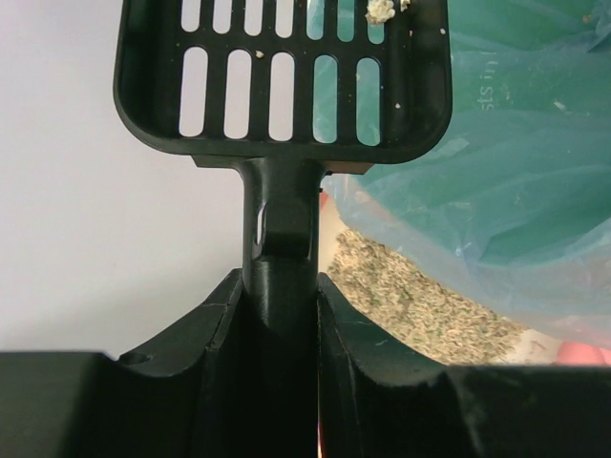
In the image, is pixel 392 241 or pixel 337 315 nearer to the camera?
pixel 337 315

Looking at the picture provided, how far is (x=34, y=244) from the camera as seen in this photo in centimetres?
52.5

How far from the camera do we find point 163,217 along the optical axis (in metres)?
0.612

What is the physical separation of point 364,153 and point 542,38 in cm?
27.4

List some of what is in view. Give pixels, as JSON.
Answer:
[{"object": "scoop", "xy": [284, 72]}]

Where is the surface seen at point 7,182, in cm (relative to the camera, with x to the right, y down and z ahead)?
(-36.4, -5.7, 47.5)

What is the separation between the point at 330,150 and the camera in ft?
0.394

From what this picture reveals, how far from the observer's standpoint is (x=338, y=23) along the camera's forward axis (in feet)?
0.482

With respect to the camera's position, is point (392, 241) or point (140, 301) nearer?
point (392, 241)

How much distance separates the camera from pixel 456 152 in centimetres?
24.8

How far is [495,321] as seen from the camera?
0.418 meters

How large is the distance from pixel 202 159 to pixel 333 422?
80mm

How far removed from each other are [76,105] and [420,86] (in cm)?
47.6

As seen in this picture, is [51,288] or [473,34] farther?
[51,288]

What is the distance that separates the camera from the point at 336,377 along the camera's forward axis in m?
0.081

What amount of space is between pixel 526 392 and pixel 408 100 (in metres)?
0.124

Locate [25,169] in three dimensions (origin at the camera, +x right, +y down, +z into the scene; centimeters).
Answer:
(-34.4, -7.3, 48.0)

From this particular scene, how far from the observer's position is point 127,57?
12.0 centimetres
